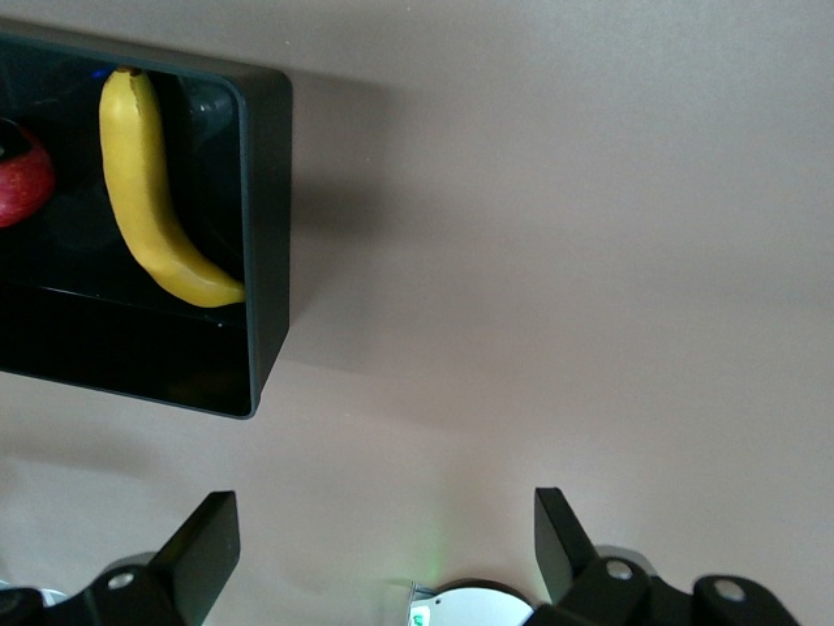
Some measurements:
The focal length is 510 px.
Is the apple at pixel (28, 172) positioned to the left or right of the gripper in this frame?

I'm going with left.

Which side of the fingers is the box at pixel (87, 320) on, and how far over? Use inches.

Around 11in left.

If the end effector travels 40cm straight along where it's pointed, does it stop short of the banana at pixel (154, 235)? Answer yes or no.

no

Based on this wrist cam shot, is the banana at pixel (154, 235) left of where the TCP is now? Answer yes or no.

yes

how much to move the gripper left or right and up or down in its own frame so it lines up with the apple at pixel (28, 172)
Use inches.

It's 11in left and 5in up.

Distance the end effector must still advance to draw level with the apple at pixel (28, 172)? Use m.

0.22m in the pointing direction.

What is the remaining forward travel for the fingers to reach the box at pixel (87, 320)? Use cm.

Roughly 28cm ahead of the tips.

